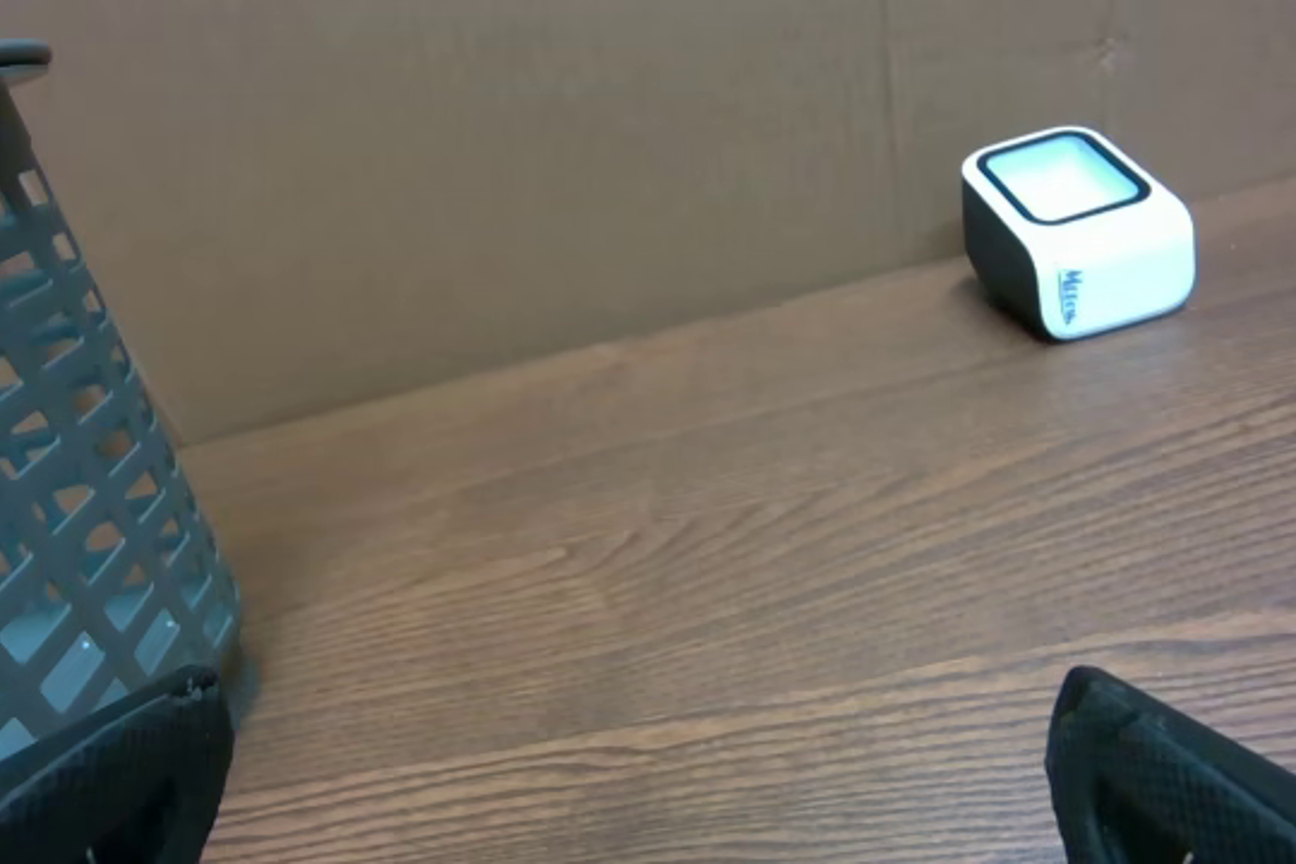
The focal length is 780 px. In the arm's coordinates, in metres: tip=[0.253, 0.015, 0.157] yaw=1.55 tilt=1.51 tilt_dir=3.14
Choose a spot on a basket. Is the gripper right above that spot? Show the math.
Basket: at (1, 481)
Where the gripper would land: below the image
Offset right in the image ≈ -0.205 m
Offset up in the image ≈ 0.135 m
Image right, in the arm's axes = (cos(yaw), sin(yaw)) = (cos(1.55), sin(1.55)) = (0.021, 1.000)
Image up, in the arm's axes = (-sin(yaw), cos(yaw)) = (-1.000, 0.021)
Move = offset right * image right + offset up * image up = -0.205 * (0.021, 1.000) + 0.135 * (-1.000, 0.021) = (-0.139, -0.202) m
Target = tip + move = (0.253, 0.015) + (-0.139, -0.202) = (0.114, -0.187) m
Length of the move = sqrt((-0.139)^2 + (-0.202)^2) = 0.245 m
Lined up (within 0.02 m)? 0.245 >= 0.02, so no
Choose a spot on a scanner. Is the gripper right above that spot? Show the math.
Scanner: at (1076, 234)
Where the gripper would land: below the image
Offset right in the image ≈ 0.230 m
Offset up in the image ≈ 0.365 m
Image right, in the arm's axes = (cos(yaw), sin(yaw)) = (cos(1.55), sin(1.55)) = (0.021, 1.000)
Image up, in the arm's axes = (-sin(yaw), cos(yaw)) = (-1.000, 0.021)
Move = offset right * image right + offset up * image up = 0.230 * (0.021, 1.000) + 0.365 * (-1.000, 0.021) = (-0.360, 0.238) m
Target = tip + move = (0.253, 0.015) + (-0.360, 0.238) = (-0.107, 0.253) m
Length of the move = sqrt((-0.360)^2 + 0.238^2) = 0.432 m
Lined up (within 0.02 m)? 0.432 >= 0.02, so no
